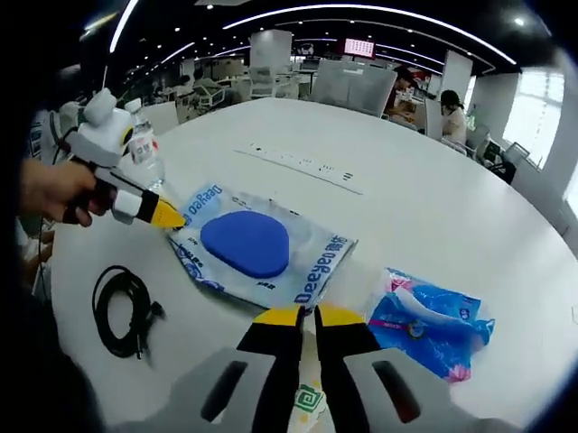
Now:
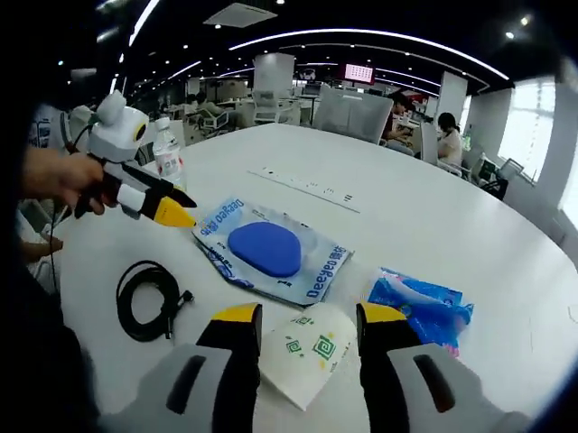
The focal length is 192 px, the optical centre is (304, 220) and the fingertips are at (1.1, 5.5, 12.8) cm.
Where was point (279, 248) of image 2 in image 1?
[262, 242]
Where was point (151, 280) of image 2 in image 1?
[122, 287]
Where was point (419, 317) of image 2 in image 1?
[432, 337]
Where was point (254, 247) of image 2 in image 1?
[231, 242]
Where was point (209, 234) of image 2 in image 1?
[181, 229]
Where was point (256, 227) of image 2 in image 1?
[236, 218]
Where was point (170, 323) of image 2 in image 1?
[140, 341]
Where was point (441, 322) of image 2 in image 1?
[455, 341]
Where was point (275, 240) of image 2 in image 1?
[258, 232]
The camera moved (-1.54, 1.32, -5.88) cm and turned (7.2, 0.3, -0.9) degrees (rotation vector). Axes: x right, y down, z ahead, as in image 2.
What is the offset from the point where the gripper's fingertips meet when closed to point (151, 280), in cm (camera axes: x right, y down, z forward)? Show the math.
Match in image 1: (122, 287)
Lens distortion: too large to triangulate
Depth by eye ~ 19.6 cm
Right of the camera ~ -21.7 cm
Down from the camera ~ 8.4 cm
From the fingertips = (right, down, depth) - fingertips = (-21.7, 8.4, 19.6) - (1.1, 5.5, 12.8) = (-22.8, 2.9, 6.8) cm
Between the fingers? no
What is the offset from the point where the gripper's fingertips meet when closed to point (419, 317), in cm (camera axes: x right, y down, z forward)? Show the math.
Match in image 1: (432, 337)
Lens distortion: too large to triangulate
Depth by eye ~ 16.3 cm
Right of the camera ~ 12.6 cm
Down from the camera ~ 10.6 cm
From the fingertips = (right, down, depth) - fingertips = (12.6, 10.6, 16.3) - (1.1, 5.5, 12.8) = (11.5, 5.1, 3.5) cm
Between the fingers? no
